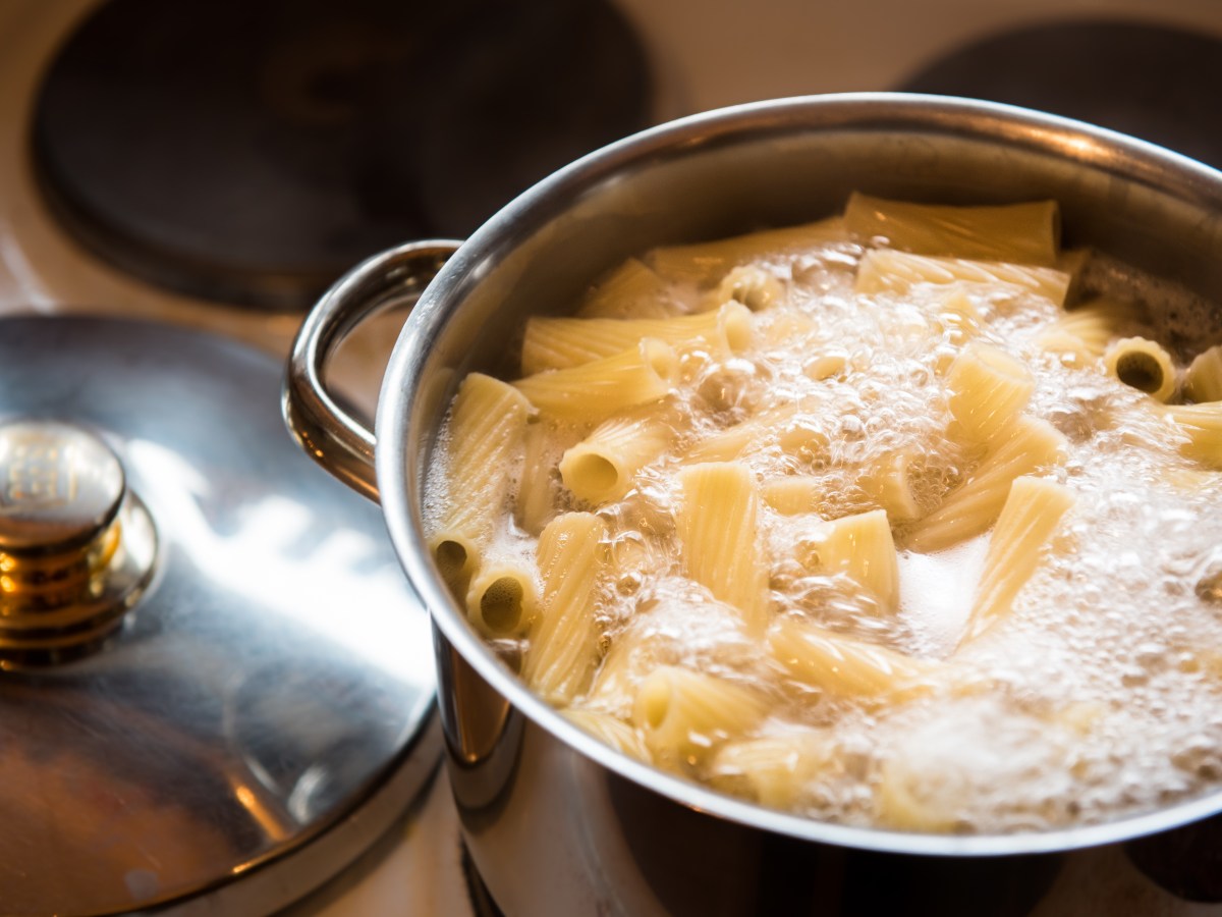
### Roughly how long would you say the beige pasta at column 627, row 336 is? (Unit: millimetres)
Roughly 51 millimeters.

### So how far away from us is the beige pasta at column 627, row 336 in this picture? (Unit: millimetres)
Roughly 451 millimeters.

